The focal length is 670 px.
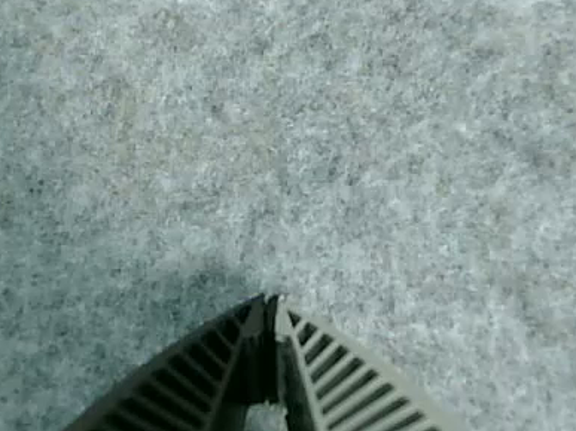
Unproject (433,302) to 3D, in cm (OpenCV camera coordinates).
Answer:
(2.9, 1.7, 13.2)

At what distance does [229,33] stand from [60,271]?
0.063 metres

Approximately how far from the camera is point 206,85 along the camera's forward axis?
0.475 ft

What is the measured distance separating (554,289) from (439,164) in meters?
0.033

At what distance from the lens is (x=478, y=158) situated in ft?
0.436

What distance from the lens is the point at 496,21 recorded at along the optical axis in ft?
0.441

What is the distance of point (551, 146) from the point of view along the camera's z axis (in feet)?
0.428

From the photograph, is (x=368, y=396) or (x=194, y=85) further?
(x=194, y=85)

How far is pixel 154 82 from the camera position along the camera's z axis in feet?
0.482

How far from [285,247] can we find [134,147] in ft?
0.130

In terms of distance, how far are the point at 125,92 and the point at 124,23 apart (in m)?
0.016

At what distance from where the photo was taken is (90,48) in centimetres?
15.0

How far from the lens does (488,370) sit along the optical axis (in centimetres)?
12.9

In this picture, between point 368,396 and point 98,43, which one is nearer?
point 368,396

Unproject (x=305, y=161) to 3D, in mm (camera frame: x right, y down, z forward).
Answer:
(4, -11, 139)

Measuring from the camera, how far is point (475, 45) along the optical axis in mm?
135

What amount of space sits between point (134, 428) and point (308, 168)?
6.5cm

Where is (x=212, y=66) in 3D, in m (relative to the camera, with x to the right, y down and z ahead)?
(-0.016, -0.032, 0.145)

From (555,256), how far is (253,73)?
2.81 inches

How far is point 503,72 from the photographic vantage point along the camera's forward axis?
133 mm
